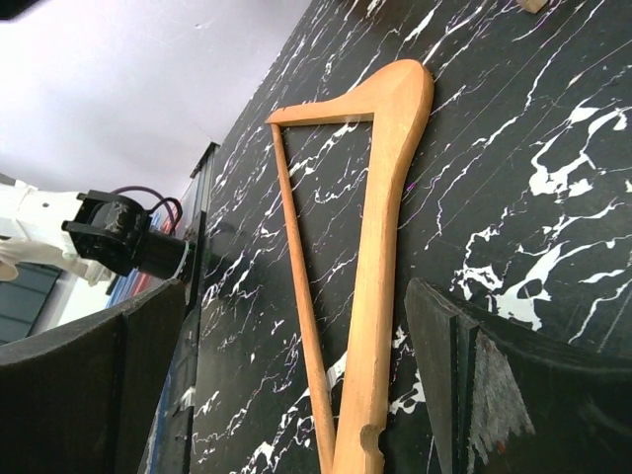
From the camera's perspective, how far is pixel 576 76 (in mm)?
162

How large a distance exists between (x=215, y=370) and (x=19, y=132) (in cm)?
65.5

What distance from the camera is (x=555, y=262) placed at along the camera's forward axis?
138 mm

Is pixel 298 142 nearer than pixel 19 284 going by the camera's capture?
Yes

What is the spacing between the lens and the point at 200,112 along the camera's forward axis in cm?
72.2

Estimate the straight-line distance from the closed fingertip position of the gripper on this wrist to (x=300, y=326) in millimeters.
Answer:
115

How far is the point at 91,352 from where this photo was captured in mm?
83

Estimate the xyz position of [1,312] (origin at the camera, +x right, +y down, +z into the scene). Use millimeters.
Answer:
(-1782, 406, 2170)

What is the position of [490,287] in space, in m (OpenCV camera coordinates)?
(0.070, 0.019, 0.155)

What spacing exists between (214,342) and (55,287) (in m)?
2.599

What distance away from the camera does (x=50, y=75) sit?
642mm

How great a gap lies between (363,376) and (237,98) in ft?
2.131

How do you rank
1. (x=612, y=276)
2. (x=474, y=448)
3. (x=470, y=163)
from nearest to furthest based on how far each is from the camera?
(x=474, y=448)
(x=612, y=276)
(x=470, y=163)

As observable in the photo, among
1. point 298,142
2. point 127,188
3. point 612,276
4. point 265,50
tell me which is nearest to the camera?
point 612,276

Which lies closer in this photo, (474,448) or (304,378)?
(474,448)

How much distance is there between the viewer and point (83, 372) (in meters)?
0.080

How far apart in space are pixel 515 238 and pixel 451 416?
3.22 inches

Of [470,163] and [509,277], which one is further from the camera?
[470,163]

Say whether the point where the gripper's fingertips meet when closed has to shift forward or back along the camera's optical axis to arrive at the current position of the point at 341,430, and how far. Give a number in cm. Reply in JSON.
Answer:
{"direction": "forward", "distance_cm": 2.3}

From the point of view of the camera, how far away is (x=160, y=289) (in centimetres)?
12.4

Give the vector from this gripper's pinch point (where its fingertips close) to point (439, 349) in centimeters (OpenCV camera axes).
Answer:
(4.4, 1.5, -3.6)

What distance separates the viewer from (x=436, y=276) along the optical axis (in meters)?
0.180

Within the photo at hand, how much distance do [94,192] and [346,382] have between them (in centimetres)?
43.5

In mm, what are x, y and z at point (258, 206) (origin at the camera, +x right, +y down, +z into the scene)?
(-63, -36, 417)

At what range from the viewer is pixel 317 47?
18.72 inches

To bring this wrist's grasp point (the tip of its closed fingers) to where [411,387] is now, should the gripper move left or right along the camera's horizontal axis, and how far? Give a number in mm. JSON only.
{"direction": "right", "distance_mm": 49}

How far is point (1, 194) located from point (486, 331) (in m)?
0.540
